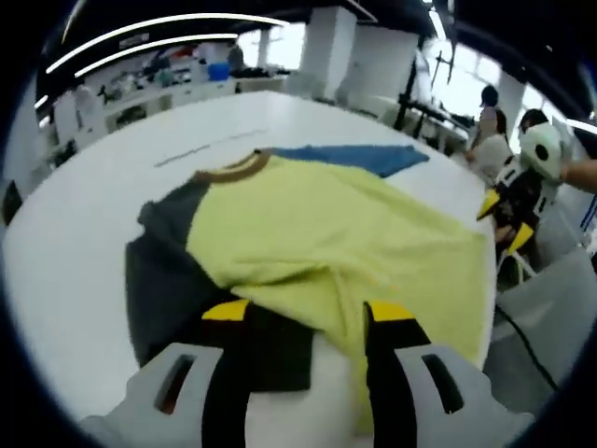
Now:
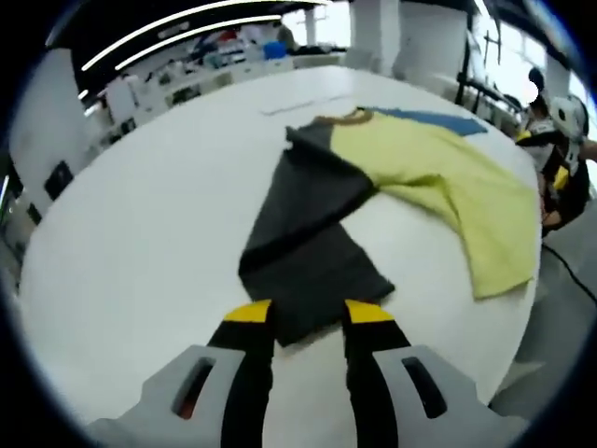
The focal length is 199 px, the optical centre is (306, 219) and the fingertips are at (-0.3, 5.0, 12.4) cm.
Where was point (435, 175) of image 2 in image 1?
[317, 268]
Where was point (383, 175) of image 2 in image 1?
[232, 275]
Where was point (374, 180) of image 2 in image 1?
[220, 284]
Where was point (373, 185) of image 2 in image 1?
[220, 289]
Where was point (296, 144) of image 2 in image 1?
[147, 229]
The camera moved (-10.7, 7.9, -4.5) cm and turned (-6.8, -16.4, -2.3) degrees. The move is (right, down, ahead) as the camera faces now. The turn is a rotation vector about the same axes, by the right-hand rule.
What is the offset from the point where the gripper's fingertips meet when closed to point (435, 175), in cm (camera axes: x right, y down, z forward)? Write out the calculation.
Match in image 1: (317, 268)
Lens distortion: too large to triangulate
Depth ≈ 20.6 cm
Right of the camera ≈ 16.1 cm
Down from the camera ≈ -5.6 cm
From the fingertips = (right, down, depth) − fingertips = (16.1, -5.6, 20.6) − (-0.3, 5.0, 12.4) = (16.4, -10.6, 8.2) cm
Between the fingers? no
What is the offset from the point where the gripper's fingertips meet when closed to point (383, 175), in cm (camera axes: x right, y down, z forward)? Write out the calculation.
Match in image 1: (232, 275)
Lens distortion: too large to triangulate
Depth ≈ 21.4 cm
Right of the camera ≈ 9.0 cm
Down from the camera ≈ -5.2 cm
From the fingertips = (right, down, depth) − fingertips = (9.0, -5.2, 21.4) − (-0.3, 5.0, 12.4) = (9.3, -10.2, 9.0) cm
Between the fingers? no
